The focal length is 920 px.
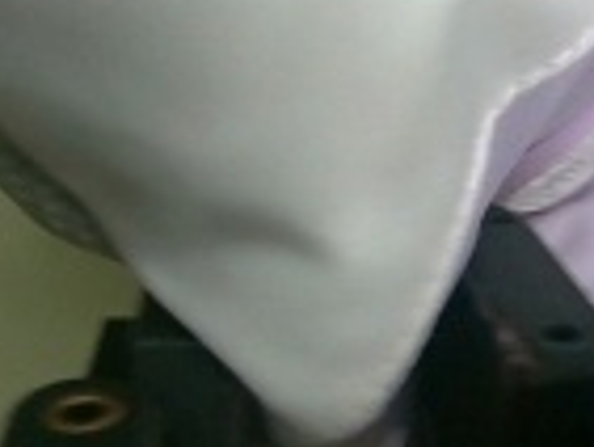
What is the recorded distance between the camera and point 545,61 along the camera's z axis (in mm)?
80

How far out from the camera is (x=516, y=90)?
3.15 inches

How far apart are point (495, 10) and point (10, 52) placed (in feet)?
0.131

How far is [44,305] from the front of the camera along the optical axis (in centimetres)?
15.7

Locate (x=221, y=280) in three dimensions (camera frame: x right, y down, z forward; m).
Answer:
(-0.007, 0.005, 0.082)

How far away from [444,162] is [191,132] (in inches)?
0.86

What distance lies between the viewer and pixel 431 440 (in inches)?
3.47

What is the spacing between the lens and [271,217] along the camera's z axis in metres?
0.078

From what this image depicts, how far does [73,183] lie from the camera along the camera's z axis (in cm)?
8.4

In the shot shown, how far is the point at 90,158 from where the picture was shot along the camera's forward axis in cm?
8.0

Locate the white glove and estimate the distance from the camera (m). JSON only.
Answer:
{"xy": [246, 52], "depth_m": 0.072}

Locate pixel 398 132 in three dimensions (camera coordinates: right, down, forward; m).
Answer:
(0.008, -0.007, 0.077)

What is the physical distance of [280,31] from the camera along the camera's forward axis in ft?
0.236
